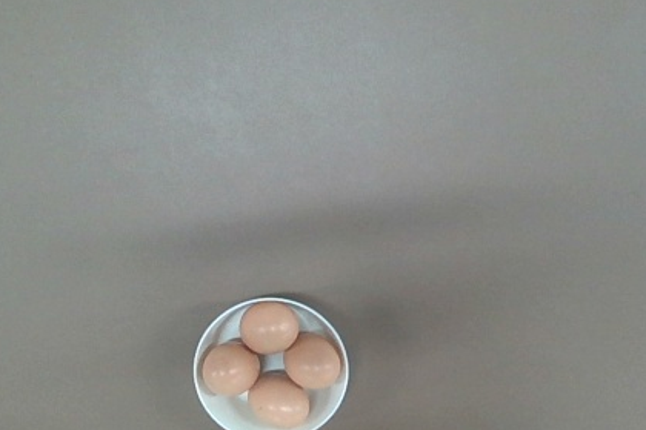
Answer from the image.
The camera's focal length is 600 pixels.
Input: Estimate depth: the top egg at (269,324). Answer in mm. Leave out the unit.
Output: 454
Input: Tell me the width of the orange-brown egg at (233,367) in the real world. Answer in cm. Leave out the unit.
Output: 4
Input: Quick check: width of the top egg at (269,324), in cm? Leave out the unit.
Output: 4
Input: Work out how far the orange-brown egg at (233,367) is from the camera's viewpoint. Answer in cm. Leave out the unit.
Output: 45
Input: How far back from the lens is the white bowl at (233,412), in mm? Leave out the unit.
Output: 478
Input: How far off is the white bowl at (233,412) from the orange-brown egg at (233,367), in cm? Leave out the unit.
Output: 5
